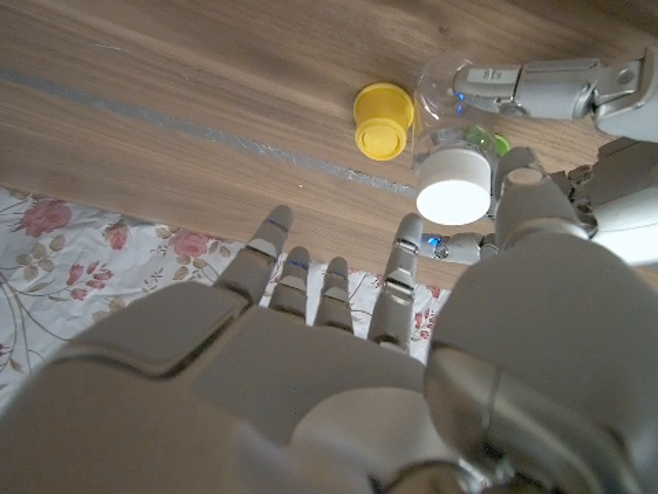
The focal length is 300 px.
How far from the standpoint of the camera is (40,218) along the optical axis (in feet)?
1.774

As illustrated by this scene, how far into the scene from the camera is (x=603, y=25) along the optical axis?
0.182m

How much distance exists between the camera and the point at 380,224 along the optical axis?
1.432 feet

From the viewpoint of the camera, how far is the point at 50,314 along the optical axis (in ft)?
1.623

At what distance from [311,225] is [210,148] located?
16.9 centimetres

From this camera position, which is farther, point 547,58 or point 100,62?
point 100,62

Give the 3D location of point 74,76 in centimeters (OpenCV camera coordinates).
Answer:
(-22.3, -14.0, 30.9)

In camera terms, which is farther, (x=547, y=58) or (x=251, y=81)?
(x=251, y=81)

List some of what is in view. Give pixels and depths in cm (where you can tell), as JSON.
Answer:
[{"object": "yellow plastic cup", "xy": [384, 117], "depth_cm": 25.5}, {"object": "clear plastic medicine bottle", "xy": [451, 117]}]

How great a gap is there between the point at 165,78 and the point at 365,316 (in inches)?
17.51

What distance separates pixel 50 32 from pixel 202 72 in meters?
0.113

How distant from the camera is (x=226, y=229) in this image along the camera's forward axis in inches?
21.14

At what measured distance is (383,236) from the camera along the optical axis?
18.38 inches

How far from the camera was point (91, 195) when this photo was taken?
50.7 cm

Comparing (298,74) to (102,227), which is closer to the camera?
(298,74)

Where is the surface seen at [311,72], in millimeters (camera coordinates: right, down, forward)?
(-12, -131, 256)

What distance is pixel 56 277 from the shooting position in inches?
20.25

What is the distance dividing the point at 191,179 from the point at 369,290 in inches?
13.87
